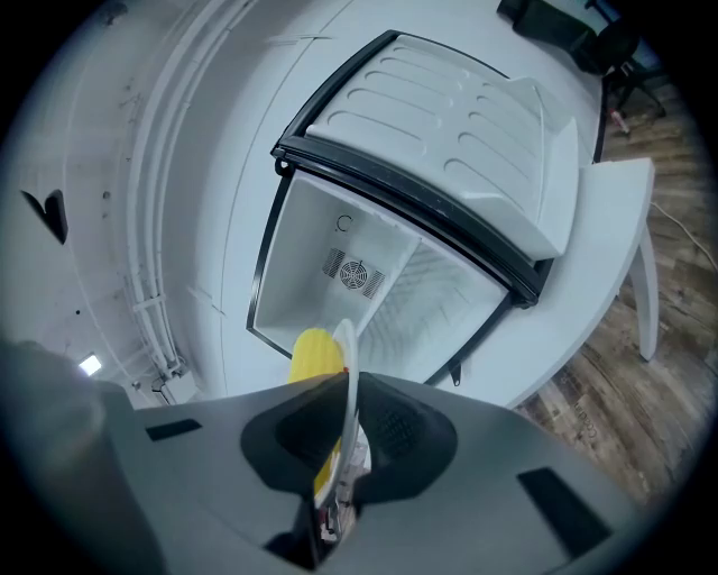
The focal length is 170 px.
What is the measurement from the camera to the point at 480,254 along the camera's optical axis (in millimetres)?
196

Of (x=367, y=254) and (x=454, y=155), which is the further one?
(x=367, y=254)

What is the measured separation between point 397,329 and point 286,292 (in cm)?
36.1

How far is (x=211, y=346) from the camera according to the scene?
1.724 metres

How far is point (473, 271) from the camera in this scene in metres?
0.241

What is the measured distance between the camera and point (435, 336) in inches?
14.64

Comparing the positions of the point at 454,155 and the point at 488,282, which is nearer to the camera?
the point at 454,155

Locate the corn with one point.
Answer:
[316, 354]

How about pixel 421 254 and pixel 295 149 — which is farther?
pixel 421 254

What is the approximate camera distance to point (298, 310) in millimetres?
520

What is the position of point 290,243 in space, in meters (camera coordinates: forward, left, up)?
(0.346, 0.136, 0.096)

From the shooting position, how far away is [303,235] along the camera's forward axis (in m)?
0.376

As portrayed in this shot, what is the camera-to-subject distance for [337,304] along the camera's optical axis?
0.554 meters

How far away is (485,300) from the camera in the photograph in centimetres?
26.6

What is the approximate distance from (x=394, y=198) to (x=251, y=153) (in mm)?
1220

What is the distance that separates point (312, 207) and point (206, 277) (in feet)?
5.413

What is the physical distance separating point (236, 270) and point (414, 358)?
4.481 feet

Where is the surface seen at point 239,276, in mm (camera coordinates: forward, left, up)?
(1196, 898, 85)
